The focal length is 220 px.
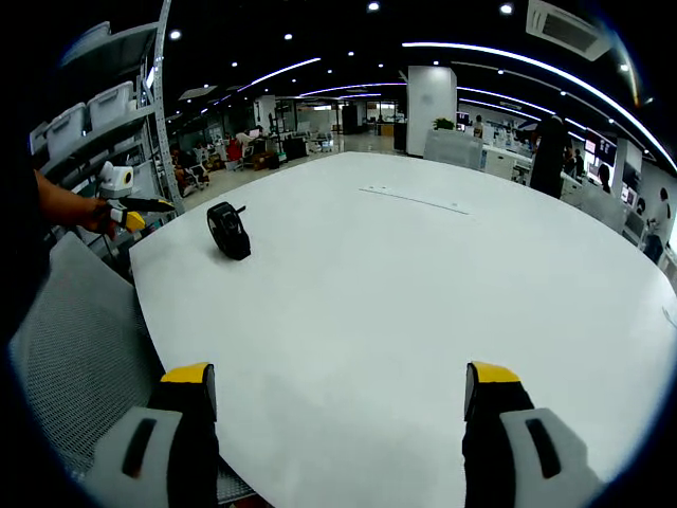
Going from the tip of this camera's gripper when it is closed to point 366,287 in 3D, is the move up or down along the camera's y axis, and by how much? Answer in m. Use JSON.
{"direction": "up", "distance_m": 0.030}

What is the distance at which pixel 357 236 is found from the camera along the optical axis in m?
0.387

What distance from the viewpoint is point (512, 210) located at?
48.8 centimetres

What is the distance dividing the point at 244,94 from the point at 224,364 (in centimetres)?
735.7

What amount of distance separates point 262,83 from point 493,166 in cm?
614.5

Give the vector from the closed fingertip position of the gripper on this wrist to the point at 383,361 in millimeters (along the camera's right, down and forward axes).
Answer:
(36, 33, 71)

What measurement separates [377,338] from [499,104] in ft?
24.486

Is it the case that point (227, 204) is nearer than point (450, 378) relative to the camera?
No

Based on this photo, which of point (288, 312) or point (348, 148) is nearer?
point (288, 312)

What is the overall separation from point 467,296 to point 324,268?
0.656ft

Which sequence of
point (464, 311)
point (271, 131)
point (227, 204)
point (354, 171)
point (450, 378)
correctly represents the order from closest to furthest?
point (450, 378) < point (464, 311) < point (227, 204) < point (354, 171) < point (271, 131)

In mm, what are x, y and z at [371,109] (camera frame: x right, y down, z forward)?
(853, -4358, 5281)

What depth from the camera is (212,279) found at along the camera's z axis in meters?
0.308

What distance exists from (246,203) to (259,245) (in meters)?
0.261

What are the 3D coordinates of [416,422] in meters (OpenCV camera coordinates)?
(0.061, 0.133, 0.143)

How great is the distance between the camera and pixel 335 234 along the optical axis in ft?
1.299

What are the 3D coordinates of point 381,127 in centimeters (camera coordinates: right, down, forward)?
(110.7, -378.2, 540.9)

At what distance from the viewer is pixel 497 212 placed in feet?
1.547

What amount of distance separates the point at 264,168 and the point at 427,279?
473.6cm

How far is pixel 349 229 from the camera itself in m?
0.407

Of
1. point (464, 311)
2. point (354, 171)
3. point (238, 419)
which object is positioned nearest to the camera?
point (238, 419)

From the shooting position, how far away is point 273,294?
27.9 centimetres

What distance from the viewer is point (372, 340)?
21.8 cm

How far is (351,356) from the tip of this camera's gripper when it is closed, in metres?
0.084

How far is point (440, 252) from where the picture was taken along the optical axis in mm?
336

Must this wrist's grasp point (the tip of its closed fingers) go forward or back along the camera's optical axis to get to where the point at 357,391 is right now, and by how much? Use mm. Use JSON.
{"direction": "forward", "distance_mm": 48}

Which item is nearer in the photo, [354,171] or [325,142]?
[354,171]
